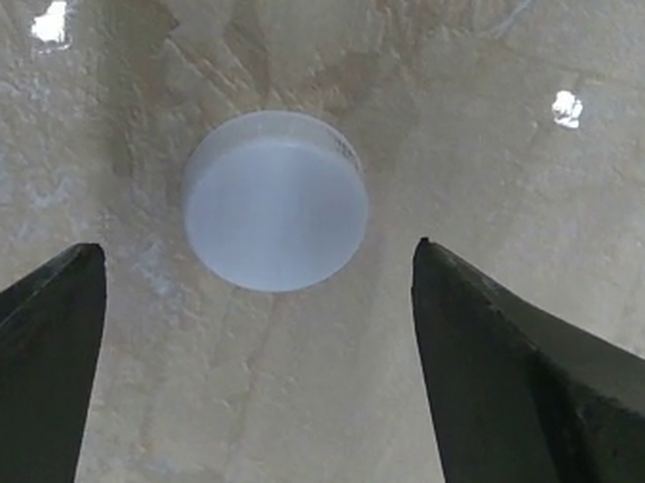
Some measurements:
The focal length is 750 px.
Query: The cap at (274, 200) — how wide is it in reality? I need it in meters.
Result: 0.038 m, roughly.
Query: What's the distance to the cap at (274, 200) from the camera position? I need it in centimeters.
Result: Somewhere near 15.6 cm.
